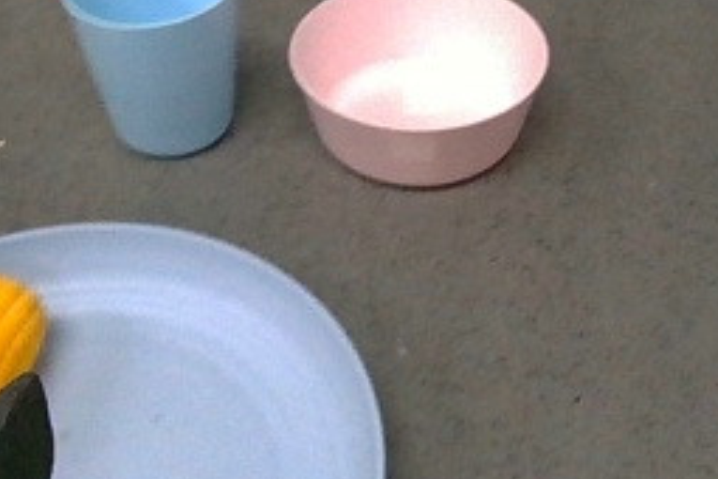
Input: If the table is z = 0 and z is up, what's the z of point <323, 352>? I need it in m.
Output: 0.024
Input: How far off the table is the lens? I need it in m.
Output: 0.341
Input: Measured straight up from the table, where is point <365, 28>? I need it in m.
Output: 0.028
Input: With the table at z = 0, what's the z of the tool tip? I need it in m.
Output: 0.260
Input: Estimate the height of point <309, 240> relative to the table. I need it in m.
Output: 0.000
